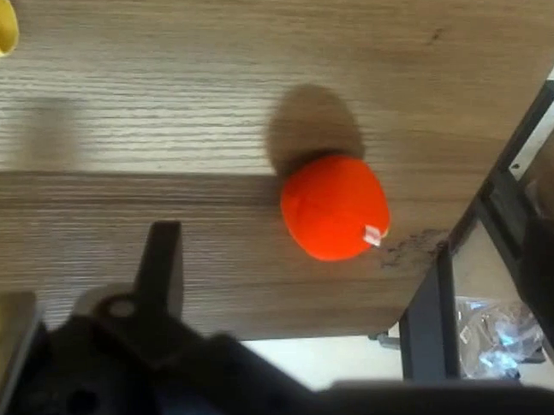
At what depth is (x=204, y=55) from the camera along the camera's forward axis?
0.836 ft

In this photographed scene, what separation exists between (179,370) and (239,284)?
11.52 inches

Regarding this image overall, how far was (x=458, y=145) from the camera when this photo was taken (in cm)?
32.8

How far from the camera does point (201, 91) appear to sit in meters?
0.270

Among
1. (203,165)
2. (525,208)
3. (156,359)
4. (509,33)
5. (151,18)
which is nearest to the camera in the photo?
(156,359)

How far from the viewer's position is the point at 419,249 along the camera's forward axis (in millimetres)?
390

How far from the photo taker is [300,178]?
0.987 feet

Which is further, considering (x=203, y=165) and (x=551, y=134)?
(x=551, y=134)

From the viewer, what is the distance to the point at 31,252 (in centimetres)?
32.6

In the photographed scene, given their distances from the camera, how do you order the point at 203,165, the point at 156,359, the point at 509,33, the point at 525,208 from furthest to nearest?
the point at 525,208 → the point at 203,165 → the point at 509,33 → the point at 156,359

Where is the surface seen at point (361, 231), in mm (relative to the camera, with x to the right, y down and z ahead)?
(38, 10, 283)

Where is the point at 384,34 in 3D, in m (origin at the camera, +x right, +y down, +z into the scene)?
(0.046, -0.073, 0.265)

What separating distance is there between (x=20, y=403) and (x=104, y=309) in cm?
2.3

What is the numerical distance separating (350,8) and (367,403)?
19.6 cm

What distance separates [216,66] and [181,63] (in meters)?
0.015

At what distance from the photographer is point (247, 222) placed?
34.2cm

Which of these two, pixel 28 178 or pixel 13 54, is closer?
pixel 13 54

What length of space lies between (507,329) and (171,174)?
1094mm

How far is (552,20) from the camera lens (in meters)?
0.276

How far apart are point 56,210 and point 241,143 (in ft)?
0.319

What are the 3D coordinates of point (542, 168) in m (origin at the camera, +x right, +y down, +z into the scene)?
(0.532, -0.079, 1.285)

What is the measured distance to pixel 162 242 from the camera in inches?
5.59

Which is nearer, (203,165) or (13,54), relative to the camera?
(13,54)
